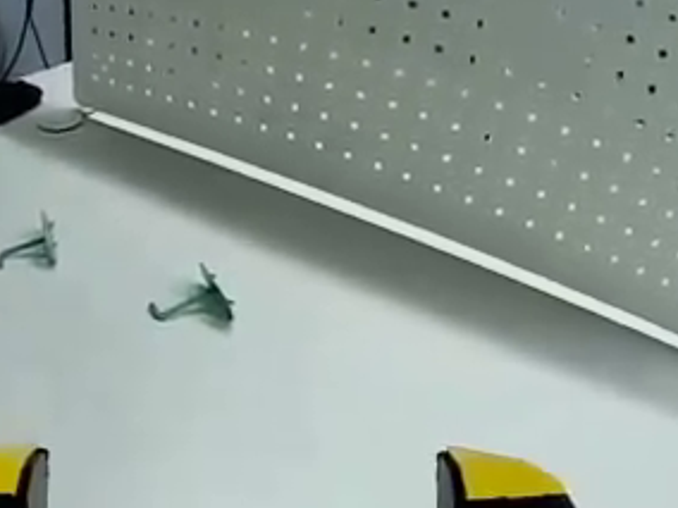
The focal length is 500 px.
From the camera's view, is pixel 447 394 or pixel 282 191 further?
pixel 282 191

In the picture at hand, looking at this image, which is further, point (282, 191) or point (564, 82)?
point (282, 191)

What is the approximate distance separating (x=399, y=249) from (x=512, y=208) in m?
0.09

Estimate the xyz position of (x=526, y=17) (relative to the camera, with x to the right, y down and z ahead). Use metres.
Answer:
(0.133, -0.152, 0.296)

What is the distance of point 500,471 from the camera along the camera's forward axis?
0.10m

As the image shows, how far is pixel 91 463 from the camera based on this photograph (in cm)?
20.1

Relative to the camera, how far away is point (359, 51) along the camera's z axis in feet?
1.15

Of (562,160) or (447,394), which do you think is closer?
(447,394)

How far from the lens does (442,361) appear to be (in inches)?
12.12

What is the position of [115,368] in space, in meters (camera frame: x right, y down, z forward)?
(-0.118, 0.064, 0.249)

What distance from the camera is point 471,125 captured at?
0.35 m

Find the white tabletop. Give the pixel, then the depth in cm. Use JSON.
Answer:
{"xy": [442, 375], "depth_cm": 29.8}

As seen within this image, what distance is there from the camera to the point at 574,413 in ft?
0.95

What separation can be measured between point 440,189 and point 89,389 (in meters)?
0.28

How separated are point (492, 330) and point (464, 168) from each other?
0.392 ft

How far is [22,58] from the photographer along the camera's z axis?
189.5 cm

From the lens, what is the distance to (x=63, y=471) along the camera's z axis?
19.3 cm

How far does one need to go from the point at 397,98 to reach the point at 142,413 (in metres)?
0.27
